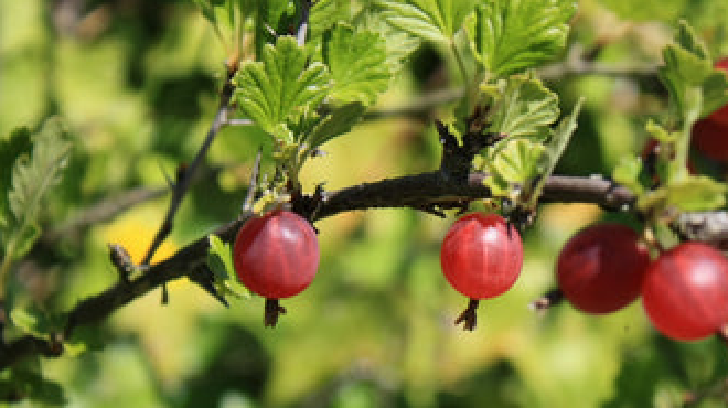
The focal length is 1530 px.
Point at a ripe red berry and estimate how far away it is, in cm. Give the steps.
Pixel: (691, 292)
Edge pixels: (656, 327), (724, 259)
Apparent size = sqrt((724 - 656)^2 + (327 - 259)^2) = 96 px
Actual size: about 1.3 cm
Distance from the camera = focal length * actual size / apparent size = 1530 * 1.3 / 96 = 20.7 cm
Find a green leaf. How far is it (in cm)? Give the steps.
Pixel: (36, 184)
Edge pixels: (9, 259), (58, 120)
Apparent size = sqrt((58 - 9)^2 + (259 - 120)^2) = 147 px
Actual size: about 2.2 cm
Distance from the camera = focal length * actual size / apparent size = 1530 * 2.2 / 147 = 22.9 cm
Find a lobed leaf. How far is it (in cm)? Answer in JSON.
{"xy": [523, 14], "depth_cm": 20.4}
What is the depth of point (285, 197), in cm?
20.7
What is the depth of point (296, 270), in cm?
20.0
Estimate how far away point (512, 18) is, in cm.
20.5
